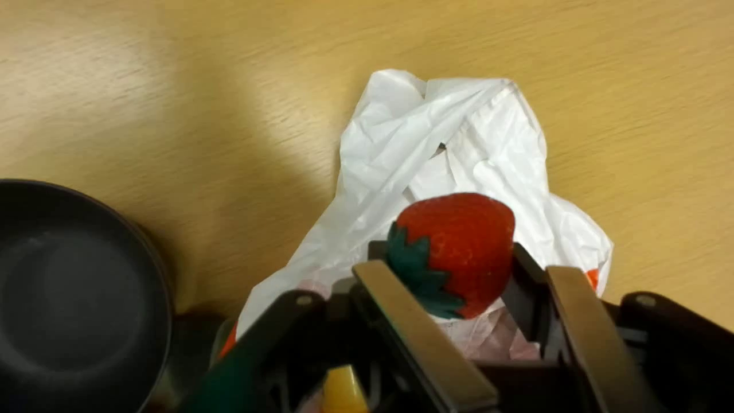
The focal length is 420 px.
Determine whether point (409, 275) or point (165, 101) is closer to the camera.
point (409, 275)
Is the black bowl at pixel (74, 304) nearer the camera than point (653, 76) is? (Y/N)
Y
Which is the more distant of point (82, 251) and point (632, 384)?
point (82, 251)
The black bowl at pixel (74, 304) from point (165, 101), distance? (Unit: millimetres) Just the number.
160
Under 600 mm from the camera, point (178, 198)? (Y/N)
Y
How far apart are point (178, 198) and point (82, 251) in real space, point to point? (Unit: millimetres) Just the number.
75
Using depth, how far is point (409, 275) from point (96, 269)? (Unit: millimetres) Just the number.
264
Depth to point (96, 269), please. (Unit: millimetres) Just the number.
303
